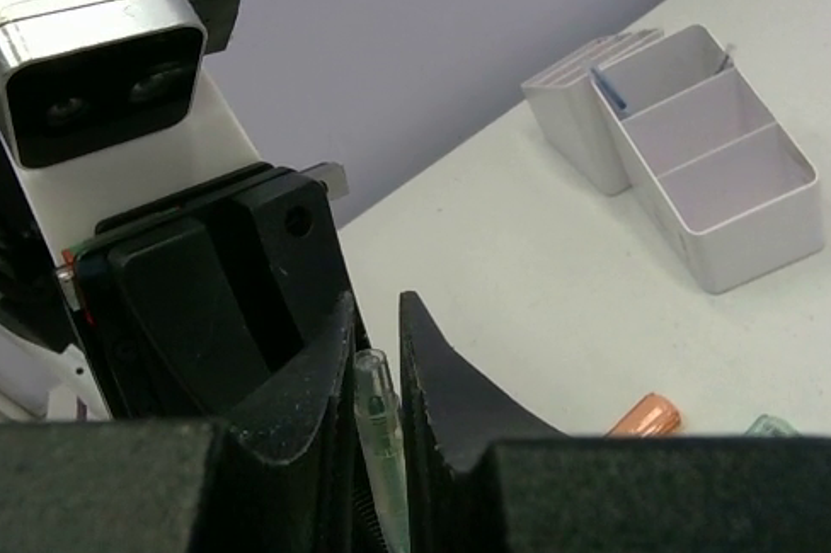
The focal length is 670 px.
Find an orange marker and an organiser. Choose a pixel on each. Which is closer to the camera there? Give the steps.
Orange marker: pixel (651, 422), depth ~ 3.4 cm
Organiser: pixel (651, 114), depth ~ 50.9 cm
Depths: 3.4 < 50.9
Closer to the camera: orange marker
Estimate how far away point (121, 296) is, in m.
0.140
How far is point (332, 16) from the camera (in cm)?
72.7
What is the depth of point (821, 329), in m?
0.444
